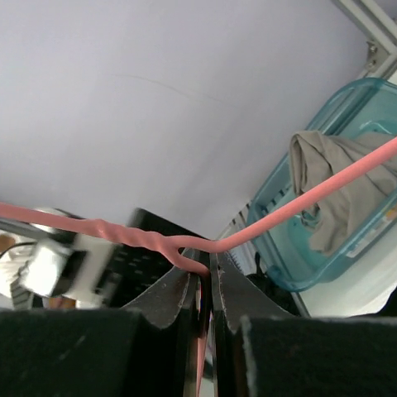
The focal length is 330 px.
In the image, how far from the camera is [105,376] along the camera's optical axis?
0.03 m

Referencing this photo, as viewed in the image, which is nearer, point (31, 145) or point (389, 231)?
point (389, 231)

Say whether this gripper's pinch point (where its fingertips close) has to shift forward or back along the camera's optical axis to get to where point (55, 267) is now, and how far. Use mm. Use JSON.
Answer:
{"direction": "forward", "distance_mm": 100}

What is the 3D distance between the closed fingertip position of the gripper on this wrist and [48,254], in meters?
0.16

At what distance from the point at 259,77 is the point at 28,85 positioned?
1.390 ft

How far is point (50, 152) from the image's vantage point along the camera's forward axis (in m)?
0.67

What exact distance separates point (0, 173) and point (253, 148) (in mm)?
538

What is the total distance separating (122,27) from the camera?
0.54m

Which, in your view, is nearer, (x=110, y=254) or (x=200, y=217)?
(x=110, y=254)

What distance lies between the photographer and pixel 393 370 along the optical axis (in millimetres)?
29

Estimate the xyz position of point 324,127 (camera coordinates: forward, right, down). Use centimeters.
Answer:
(65.4, 25.9, -14.5)

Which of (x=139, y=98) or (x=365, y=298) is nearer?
(x=365, y=298)

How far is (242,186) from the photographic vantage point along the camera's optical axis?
805 mm

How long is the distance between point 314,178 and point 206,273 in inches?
19.68

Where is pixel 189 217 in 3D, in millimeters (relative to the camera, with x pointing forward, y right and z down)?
(838, -24, 48)

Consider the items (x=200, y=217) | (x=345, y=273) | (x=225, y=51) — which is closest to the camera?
(x=345, y=273)

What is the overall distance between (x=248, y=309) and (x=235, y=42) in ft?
1.96

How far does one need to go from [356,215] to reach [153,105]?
41.8 centimetres

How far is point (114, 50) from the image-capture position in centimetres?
56.6

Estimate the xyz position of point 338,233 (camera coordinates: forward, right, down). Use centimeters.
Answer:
(49.8, 22.1, 5.5)

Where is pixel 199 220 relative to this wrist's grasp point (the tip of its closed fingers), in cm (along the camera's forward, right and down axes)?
(70.3, 0.0, 3.6)

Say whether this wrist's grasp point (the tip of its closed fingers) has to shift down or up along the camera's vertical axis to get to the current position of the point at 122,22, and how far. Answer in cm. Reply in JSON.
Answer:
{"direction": "up", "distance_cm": 31.3}

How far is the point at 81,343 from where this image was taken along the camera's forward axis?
0.105ft

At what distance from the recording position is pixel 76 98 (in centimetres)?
60.9

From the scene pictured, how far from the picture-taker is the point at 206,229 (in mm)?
878

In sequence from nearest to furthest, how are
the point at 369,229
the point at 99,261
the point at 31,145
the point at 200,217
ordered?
the point at 99,261 → the point at 369,229 → the point at 31,145 → the point at 200,217
